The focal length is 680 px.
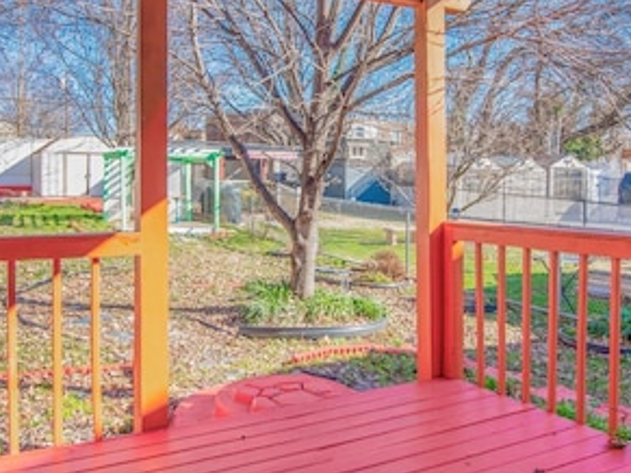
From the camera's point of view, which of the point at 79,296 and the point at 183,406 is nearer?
the point at 183,406

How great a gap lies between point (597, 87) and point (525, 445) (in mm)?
3851

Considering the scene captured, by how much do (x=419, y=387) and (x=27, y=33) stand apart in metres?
5.74

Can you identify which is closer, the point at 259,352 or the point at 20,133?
the point at 259,352

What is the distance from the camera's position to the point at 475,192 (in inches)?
289

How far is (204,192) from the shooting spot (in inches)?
524

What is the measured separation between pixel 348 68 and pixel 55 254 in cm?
434

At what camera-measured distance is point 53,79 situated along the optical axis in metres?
7.60

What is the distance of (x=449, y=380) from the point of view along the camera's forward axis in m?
3.83

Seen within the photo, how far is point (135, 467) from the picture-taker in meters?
2.78

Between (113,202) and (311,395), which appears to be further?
(113,202)

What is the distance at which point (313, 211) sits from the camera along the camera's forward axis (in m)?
7.20

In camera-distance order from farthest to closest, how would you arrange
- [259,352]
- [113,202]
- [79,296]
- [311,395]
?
[113,202]
[79,296]
[259,352]
[311,395]

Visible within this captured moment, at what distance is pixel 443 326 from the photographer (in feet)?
12.7

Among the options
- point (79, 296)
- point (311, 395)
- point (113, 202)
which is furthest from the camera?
point (113, 202)

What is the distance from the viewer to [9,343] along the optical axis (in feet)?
9.68

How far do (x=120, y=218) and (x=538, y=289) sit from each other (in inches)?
243

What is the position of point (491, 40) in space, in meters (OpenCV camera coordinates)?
(1.55, -1.73, 5.83)

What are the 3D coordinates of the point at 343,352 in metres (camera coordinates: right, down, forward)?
(0.27, 1.06, 6.27)

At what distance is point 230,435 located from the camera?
3105mm

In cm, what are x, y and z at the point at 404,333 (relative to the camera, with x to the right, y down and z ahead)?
(92, 98, 697)

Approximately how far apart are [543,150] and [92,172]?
874 cm

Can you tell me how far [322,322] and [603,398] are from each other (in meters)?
2.78
